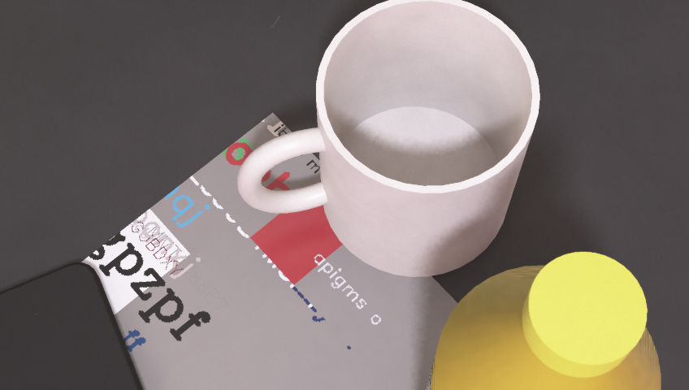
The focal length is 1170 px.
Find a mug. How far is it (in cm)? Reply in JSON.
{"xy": [412, 127], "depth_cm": 55.3}
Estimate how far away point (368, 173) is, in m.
0.443
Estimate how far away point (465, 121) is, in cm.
55.4
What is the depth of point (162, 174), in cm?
55.0
